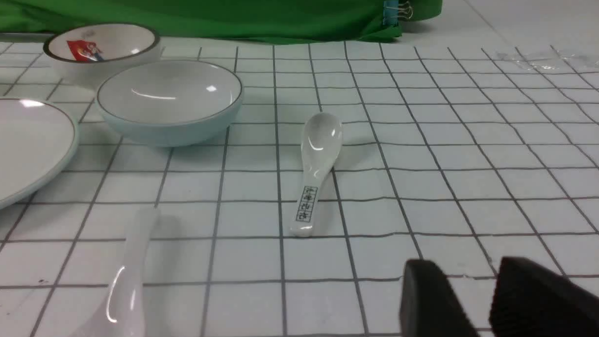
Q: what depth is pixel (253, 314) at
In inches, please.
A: About 10.7in.
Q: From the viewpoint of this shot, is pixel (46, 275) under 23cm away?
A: no
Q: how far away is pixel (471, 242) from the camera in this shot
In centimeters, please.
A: That's 32.7cm.
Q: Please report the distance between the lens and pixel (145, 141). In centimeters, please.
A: I'd say 37.5cm.
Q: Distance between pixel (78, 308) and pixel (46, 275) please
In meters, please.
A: Looks like 0.038m.
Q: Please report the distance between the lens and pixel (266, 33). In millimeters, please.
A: Maybe 622mm.
